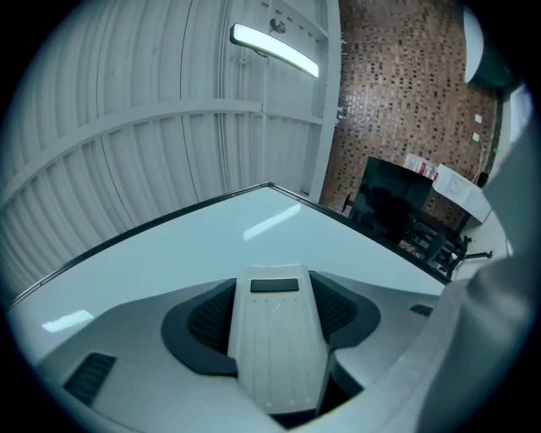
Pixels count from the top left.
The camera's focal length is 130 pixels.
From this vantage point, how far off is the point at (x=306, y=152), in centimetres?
Around 216.9cm.
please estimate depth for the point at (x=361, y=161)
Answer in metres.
The point at (x=361, y=161) sits about 1.635m away.
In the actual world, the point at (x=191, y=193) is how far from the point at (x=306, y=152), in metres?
Approximately 1.991m.
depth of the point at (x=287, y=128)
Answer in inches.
Its depth is about 64.7in.
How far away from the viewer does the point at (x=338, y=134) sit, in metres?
Its depth is about 1.711m.
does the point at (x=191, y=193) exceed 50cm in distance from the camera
yes
